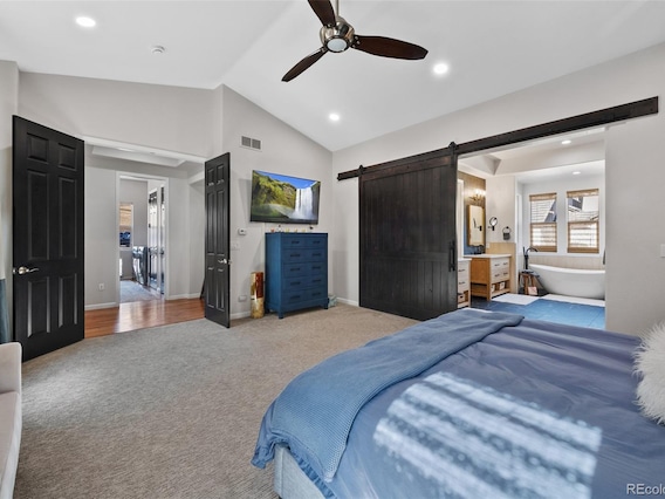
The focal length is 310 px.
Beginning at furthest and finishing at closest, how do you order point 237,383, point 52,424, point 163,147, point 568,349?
1. point 163,147
2. point 237,383
3. point 52,424
4. point 568,349

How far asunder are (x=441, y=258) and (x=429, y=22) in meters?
2.76

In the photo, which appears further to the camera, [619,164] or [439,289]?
[439,289]

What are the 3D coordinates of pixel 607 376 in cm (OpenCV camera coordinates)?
(114, 53, 132)

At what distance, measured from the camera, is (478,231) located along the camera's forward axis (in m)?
7.19

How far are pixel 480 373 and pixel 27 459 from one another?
2409 mm

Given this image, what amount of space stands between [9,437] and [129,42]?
139 inches

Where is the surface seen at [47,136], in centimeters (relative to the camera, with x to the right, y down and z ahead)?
(-303, -120, 326)

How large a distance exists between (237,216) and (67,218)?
2014 mm

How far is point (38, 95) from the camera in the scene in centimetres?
339

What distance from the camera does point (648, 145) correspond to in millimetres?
2920

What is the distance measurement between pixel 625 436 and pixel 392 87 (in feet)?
13.1

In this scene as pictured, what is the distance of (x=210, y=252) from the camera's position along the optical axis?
15.4 ft

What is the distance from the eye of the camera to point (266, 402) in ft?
7.62

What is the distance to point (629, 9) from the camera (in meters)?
2.55

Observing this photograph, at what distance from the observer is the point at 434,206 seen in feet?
14.7

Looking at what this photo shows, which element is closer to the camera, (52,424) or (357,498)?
(357,498)

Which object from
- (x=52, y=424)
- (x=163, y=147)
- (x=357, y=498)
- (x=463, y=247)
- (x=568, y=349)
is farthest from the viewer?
(x=463, y=247)

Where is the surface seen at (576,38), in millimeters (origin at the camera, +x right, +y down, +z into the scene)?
(2215, -1918, 2864)

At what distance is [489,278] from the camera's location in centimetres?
625

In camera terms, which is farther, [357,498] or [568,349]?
[568,349]

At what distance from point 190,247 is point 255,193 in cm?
253

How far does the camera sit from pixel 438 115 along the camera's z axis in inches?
174
